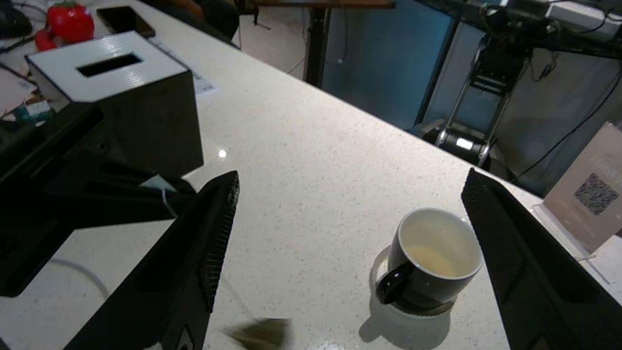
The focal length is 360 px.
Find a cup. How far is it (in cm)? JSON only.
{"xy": [435, 258], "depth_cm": 39.3}
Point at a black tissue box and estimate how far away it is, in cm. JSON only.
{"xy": [125, 94], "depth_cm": 38.1}
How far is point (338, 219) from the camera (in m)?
0.487
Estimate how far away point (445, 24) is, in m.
1.558
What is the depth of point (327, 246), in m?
0.454
